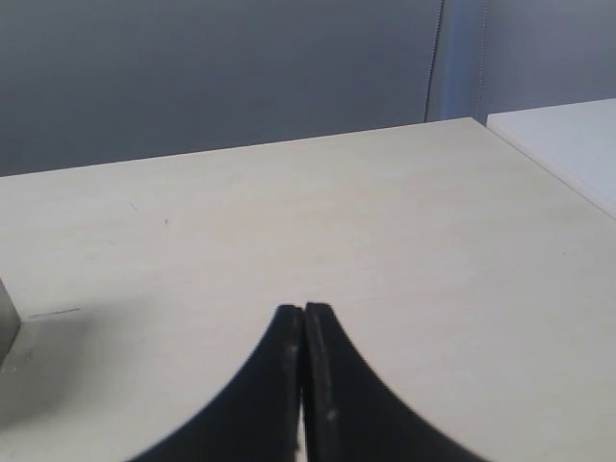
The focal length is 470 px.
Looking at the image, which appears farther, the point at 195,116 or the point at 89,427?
the point at 195,116

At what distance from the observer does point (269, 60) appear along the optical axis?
2.763 feet

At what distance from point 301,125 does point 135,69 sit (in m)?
0.310

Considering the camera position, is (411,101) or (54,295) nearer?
(54,295)

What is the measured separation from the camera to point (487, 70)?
2.893 ft

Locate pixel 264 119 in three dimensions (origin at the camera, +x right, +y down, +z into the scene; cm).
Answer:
(-8.1, -17.1, 89.8)

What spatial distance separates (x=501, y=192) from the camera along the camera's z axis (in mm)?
517

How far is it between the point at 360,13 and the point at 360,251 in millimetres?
537

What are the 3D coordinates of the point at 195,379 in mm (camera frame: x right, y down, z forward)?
(-78, 119, 336)

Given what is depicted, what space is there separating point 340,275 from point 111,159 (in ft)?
2.117

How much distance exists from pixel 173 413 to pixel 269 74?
660 millimetres

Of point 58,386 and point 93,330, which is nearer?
point 58,386

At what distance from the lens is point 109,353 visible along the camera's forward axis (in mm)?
361

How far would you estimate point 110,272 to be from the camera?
0.443 metres

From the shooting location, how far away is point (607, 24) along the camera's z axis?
0.725 metres

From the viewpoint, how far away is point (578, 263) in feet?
1.356

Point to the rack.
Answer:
(8, 322)

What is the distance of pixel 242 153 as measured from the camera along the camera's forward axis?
0.642 metres
